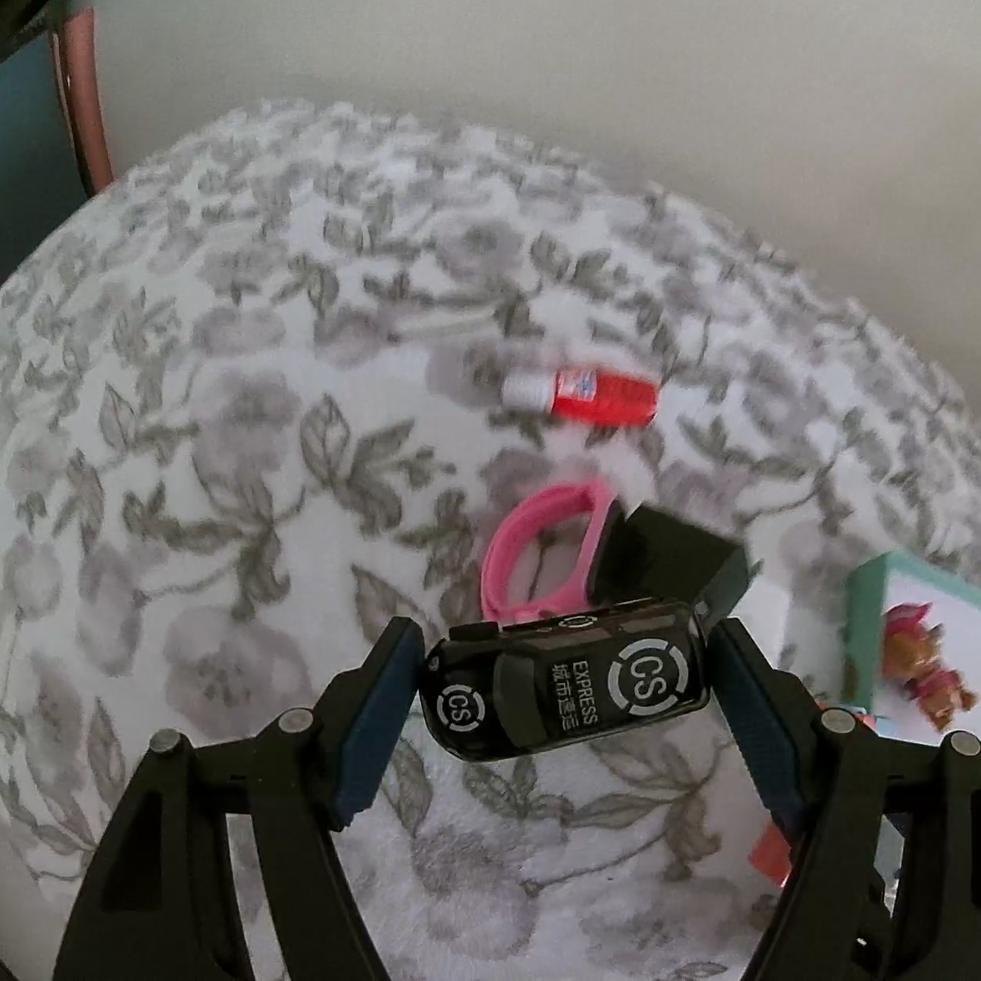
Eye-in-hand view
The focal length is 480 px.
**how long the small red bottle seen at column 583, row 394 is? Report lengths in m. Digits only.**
0.07

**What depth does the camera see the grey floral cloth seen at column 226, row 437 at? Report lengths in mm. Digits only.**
192

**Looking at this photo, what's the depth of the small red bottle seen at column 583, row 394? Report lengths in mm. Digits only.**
221

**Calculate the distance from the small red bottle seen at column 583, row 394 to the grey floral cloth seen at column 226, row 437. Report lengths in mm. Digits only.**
177

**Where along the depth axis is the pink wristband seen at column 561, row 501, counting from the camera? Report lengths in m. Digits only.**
0.19

